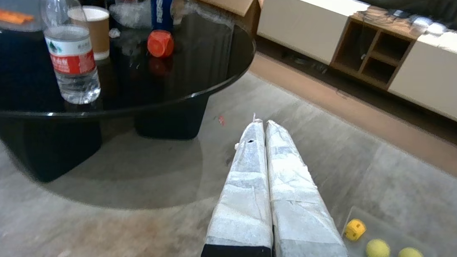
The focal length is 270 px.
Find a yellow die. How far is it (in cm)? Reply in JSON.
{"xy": [356, 228], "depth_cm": 87.4}
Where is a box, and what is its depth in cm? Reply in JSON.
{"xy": [240, 4], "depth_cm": 202.8}
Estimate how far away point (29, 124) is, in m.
0.692
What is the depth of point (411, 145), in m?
1.397
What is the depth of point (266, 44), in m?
2.103
